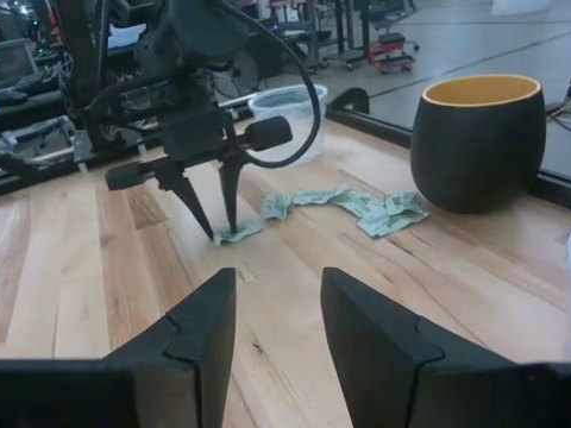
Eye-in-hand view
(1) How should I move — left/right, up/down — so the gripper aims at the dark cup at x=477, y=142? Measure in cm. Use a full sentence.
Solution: The gripper is lined up with the dark cup at x=477, y=142 once it moves 17.4cm right and 0.4cm up.
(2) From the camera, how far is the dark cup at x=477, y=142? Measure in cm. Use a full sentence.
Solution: Looking through the camera, the dark cup at x=477, y=142 is about 30.4cm away.
